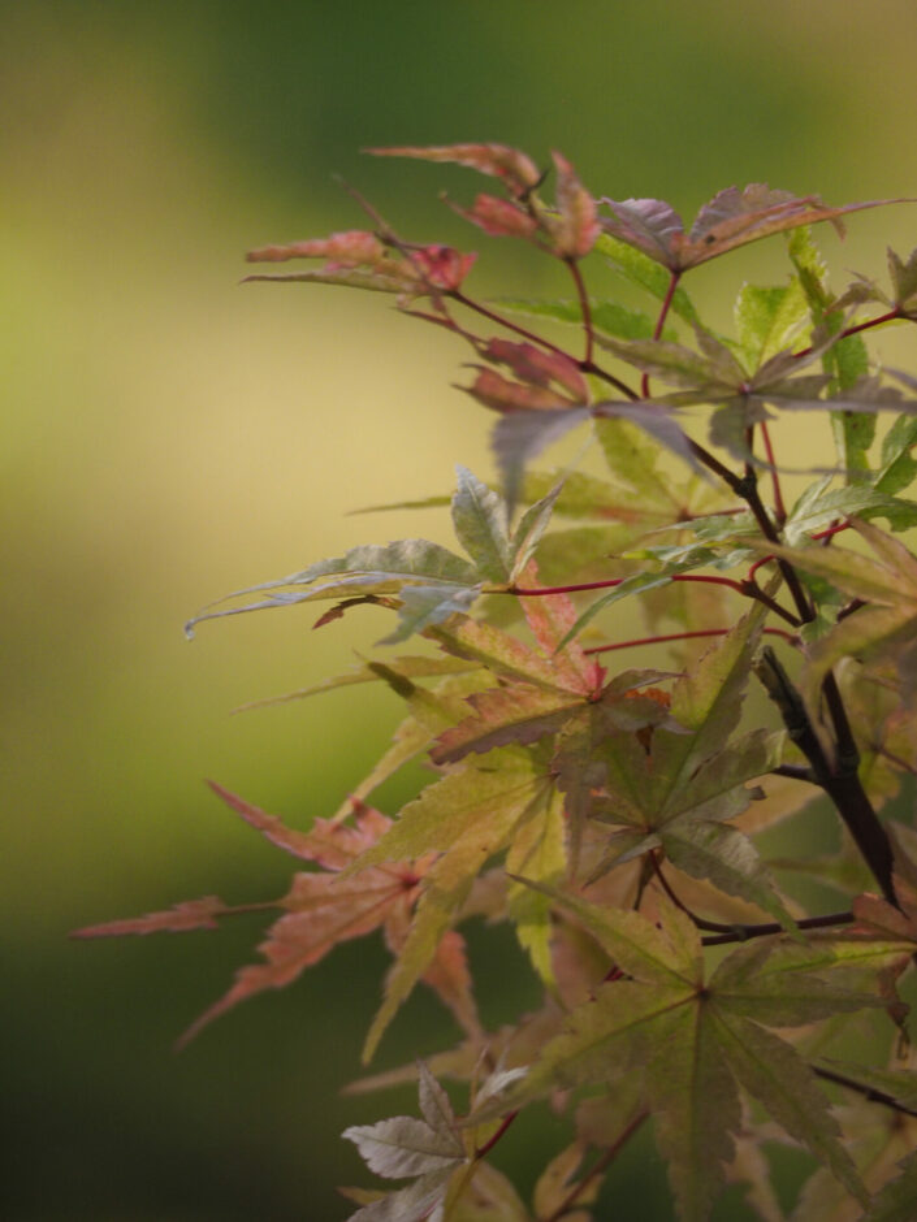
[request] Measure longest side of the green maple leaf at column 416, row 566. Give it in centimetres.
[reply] 6.1cm.
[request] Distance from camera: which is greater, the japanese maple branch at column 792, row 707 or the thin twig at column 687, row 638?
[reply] The thin twig.
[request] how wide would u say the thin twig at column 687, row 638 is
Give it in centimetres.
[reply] 0.1cm.
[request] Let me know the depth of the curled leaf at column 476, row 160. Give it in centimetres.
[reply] 29.8cm.
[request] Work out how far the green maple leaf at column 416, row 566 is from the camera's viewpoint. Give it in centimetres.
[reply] 32.8cm.
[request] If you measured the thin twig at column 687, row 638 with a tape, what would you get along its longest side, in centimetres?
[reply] 3.9cm.
